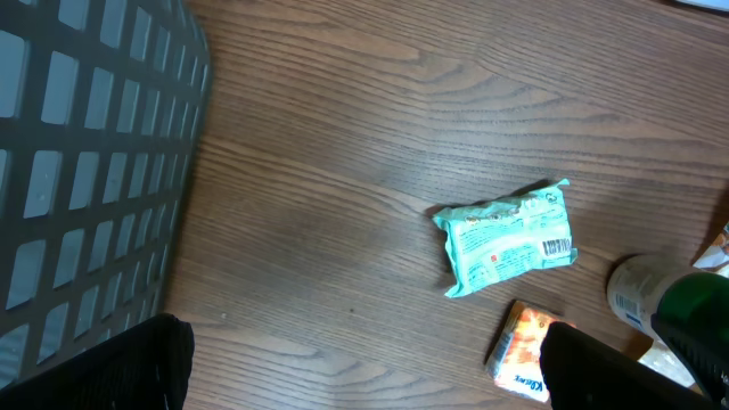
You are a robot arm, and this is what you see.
Input: How far forward is the teal packet at (509, 235), measured from the fingertips along where the gripper points in mm? A rough figure will do. Don't use digits.
Output: one hundred ninety-eight millimetres
Input: Sideways distance, fingertips to the teal packet at (509, 235) in mm? A rough figure will do. Don't use digits.
Output: right by one hundred twenty-one millimetres
Input: Left or right of the gripper: the dark grid basket at (105, 66)?
Output: left
Input: How far left/right must the TCP travel to sit in line with the barcode at (555, 246) in mm? A rough figure will do. Don't use digits.
Output: right by one hundred sixty-three millimetres
Input: up/down in my cam frame to face the dark grid basket at (105, 66)
Output: up
